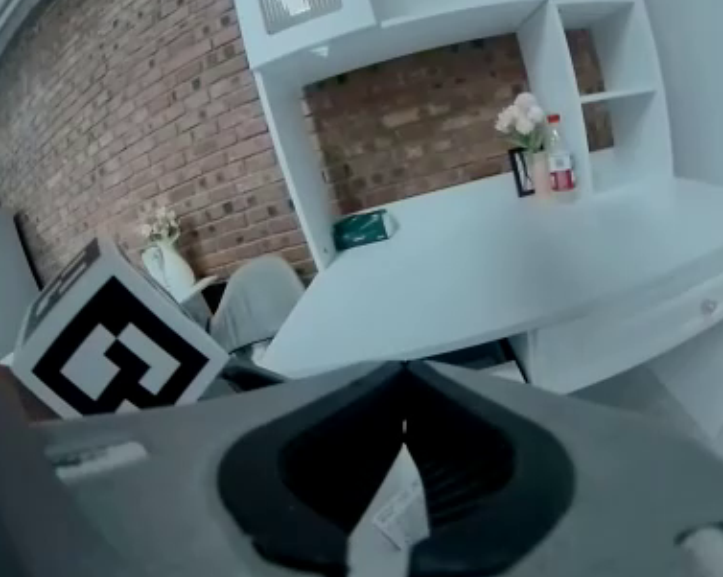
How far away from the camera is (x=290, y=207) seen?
99.9 centimetres

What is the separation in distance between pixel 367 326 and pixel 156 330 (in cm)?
35.9

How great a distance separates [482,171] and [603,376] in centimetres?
71.9

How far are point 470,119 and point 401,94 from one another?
24.3 centimetres

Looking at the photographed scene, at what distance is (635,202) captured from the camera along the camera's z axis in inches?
18.17

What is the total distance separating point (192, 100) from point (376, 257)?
90.9 centimetres

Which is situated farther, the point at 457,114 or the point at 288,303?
the point at 288,303

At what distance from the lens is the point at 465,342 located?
0.36 m

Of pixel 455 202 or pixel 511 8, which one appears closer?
pixel 511 8

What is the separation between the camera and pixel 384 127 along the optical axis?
32.29 inches

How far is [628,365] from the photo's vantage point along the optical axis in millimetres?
355

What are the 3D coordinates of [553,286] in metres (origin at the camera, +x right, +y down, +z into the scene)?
(0.274, 0.009, 0.366)

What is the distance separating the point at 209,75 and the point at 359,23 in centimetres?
68.8

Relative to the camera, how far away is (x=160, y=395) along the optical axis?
0.373 feet

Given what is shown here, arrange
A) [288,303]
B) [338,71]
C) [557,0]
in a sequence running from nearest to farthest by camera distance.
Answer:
1. [557,0]
2. [338,71]
3. [288,303]

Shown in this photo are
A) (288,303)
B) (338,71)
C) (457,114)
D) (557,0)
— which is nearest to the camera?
(557,0)

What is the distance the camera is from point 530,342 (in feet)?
1.19

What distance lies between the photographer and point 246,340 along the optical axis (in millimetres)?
1047

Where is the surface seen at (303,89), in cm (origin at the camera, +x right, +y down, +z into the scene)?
(-21.1, -63.9, 79.5)

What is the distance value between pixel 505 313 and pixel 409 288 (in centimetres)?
19.4

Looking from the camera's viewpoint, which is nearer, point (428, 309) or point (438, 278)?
point (428, 309)

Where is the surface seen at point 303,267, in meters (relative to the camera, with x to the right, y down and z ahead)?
(-0.219, -0.076, 1.102)

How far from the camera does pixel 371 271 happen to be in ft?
2.12
